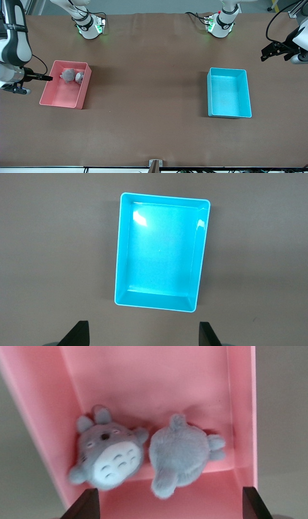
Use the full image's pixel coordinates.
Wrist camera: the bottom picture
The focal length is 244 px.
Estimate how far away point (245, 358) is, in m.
0.255
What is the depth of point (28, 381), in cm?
26.1
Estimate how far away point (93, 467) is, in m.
0.308
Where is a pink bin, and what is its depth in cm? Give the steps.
Position in the image: (245, 365)
Endpoints: (19, 408), (255, 383)
Span in the image = √((255 - 19)² + (408 - 383)²) = 237 px
Real span ≈ 24.6 cm
Depth = focal length × real span / span in the image = 244 × 24.6 / 237 = 25.3 cm
